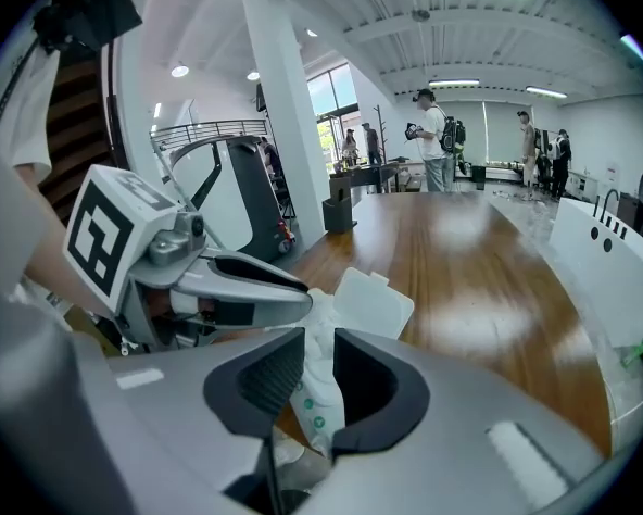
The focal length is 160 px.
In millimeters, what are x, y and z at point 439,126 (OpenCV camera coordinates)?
(1423, -1540, 1362)

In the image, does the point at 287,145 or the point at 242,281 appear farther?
the point at 287,145

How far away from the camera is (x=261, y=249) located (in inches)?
48.54

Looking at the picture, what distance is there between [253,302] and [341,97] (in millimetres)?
7071

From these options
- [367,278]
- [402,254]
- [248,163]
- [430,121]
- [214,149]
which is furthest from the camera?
[430,121]

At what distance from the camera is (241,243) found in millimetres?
1118

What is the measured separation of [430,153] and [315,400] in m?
2.52

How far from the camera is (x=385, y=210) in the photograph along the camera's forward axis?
0.61m

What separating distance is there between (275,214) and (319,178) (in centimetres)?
47.9

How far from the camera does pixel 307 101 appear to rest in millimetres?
812

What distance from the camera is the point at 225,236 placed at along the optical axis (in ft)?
3.38

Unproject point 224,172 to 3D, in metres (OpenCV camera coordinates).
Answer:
(-0.658, -0.571, 0.924)

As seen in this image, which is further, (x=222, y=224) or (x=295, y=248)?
(x=295, y=248)

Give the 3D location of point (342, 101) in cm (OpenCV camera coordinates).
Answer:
(77.3, -548.2, 435.4)

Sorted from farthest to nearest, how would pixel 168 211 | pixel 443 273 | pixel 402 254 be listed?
1. pixel 402 254
2. pixel 443 273
3. pixel 168 211

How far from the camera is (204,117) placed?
3.96m

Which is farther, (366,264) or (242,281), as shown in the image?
(366,264)

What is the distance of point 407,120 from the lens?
11.946 ft

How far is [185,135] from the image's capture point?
379.2 centimetres

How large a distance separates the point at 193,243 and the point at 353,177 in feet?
4.93

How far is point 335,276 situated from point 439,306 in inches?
7.79

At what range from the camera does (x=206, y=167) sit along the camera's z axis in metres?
0.84

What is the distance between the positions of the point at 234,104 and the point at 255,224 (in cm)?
742.2
